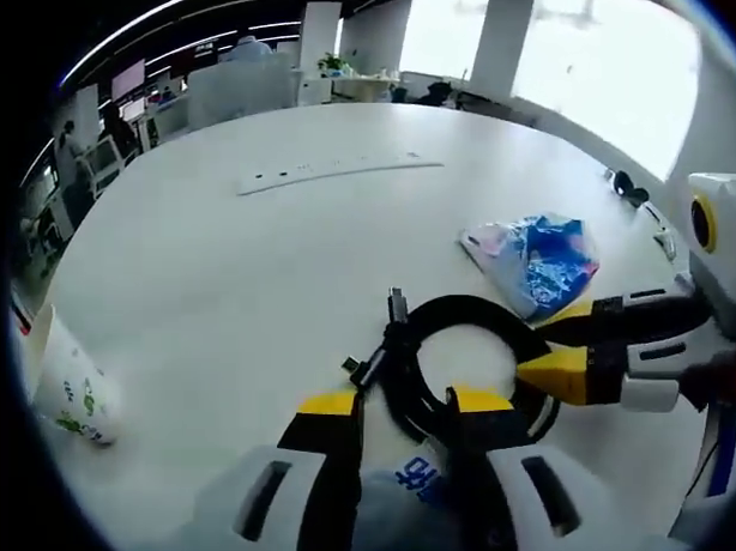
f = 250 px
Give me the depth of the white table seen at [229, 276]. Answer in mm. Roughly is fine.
178 mm from the camera.

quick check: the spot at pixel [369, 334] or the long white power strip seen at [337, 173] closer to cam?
It looks like the spot at pixel [369, 334] is nearer.

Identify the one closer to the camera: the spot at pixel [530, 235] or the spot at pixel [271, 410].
The spot at pixel [271, 410] is closer.

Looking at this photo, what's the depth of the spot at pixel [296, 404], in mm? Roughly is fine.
Maybe 119 mm.

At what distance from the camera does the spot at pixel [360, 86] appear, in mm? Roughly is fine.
It's roughly 3182 mm from the lens.

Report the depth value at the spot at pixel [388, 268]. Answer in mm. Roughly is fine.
Maybe 190 mm.

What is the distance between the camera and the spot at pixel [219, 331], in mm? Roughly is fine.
It's about 145 mm away.

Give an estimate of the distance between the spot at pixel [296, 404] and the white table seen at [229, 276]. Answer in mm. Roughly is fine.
Roughly 114 mm in a straight line.

